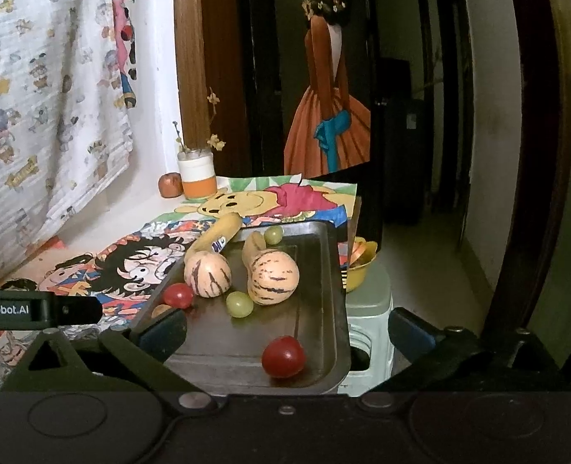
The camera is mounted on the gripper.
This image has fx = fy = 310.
1. What depth does the camera see the point at (150, 123) at, in m? Return JSON.
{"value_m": 0.703}
2. Could you estimate how far the point at (244, 118) is from the camera, in m? Return JSON.
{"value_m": 0.911}
3. So how far is the point at (343, 214) from the point at (244, 118), in m? Return JSON.
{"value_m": 0.595}
4. Which has the lower depth value, the point at (495, 168) or the point at (343, 214)? Return JSON.
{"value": "point at (343, 214)"}
5. distance the point at (495, 168) and the point at (150, 123)
In m, please. Return JSON.
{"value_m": 1.317}
6. From where the camera stands, is the point at (402, 335) or the point at (129, 409) closer? Return JSON.
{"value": "point at (129, 409)"}
7. Give the depth of the point at (341, 338) relative to the camera. In m, please. Return JSON.
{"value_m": 0.228}
